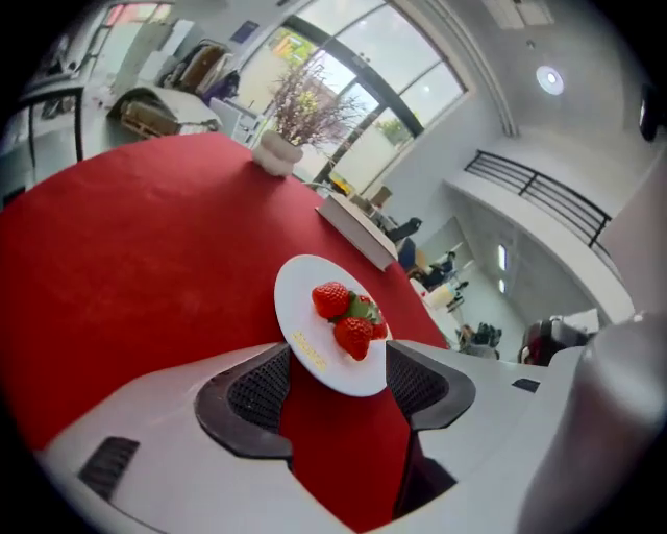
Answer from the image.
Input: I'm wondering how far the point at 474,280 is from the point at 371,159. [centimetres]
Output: 449.4 centimetres.
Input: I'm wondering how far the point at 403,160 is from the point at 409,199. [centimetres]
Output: 92.4 centimetres.
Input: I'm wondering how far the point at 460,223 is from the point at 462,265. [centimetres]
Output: 143.1 centimetres.
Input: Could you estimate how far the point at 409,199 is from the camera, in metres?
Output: 3.376 metres.
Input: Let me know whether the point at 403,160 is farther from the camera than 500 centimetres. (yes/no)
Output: No.
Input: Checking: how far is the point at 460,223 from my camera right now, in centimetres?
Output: 384.7 centimetres.
